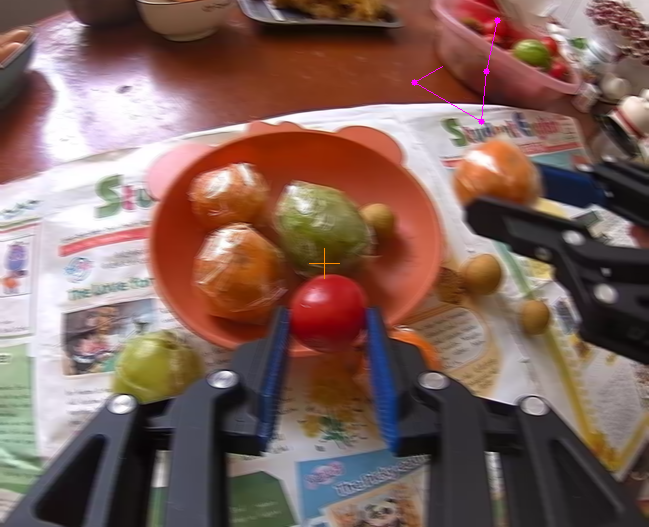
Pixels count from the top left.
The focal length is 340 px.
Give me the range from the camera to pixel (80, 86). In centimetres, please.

23 cm

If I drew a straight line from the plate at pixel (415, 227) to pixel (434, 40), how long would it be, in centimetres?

36 cm

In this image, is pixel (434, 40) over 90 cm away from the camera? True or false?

false

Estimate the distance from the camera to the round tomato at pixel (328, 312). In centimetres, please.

12 cm

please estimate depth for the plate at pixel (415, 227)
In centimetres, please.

19 cm

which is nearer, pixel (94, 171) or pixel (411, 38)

pixel (94, 171)

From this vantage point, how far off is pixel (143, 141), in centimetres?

21 cm

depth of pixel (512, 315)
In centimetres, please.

20 cm

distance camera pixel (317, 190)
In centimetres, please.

16 cm

